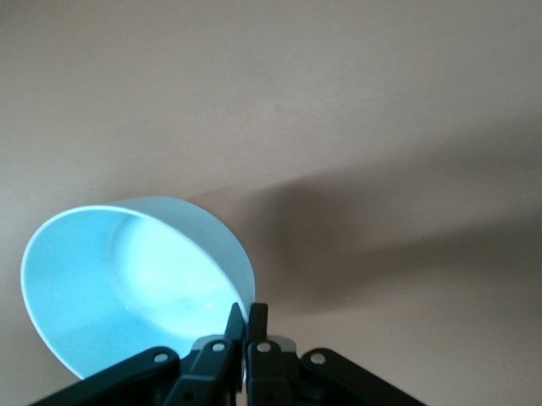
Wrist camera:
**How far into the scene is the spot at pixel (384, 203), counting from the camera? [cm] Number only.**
25.9

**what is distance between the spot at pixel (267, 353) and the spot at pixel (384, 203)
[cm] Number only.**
17.8

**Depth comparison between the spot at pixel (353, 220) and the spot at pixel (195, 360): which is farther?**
spot at pixel (353, 220)

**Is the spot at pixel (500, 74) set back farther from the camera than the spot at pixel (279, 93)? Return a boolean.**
False

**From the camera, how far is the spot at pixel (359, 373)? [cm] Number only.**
10.3

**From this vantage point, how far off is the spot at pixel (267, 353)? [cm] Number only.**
11.5

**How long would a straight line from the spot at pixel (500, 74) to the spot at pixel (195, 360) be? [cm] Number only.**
24.7

